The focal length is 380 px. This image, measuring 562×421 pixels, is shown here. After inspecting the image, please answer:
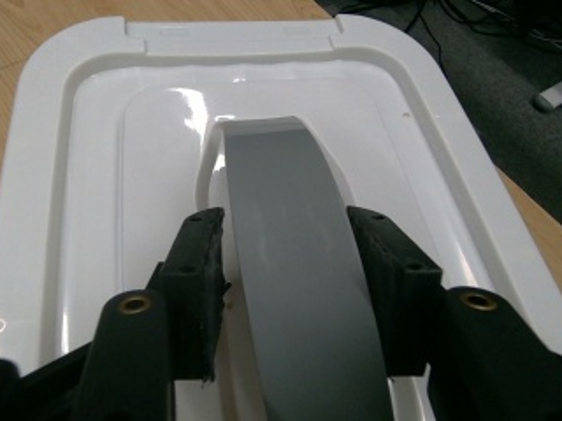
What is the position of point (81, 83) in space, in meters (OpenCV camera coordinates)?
(-0.090, -0.058, 0.166)

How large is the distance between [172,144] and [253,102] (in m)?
0.045

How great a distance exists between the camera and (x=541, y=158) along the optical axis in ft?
4.130

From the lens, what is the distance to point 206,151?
16.8 centimetres

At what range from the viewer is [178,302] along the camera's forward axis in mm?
70

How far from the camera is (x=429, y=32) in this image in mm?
1452

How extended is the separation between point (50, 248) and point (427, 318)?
10.5cm

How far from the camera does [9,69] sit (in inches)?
11.25

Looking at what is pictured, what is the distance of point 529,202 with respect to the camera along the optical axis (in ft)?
1.053

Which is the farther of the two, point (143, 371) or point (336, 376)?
point (336, 376)

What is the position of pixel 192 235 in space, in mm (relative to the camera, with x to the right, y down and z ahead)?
(-20, 6, 86)

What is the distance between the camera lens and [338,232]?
3.36 inches

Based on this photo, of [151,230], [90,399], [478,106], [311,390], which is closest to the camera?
[90,399]

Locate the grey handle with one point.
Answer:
[294,244]

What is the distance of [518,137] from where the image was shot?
1.285 metres

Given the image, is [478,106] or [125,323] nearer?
[125,323]

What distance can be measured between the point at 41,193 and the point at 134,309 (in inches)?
3.35
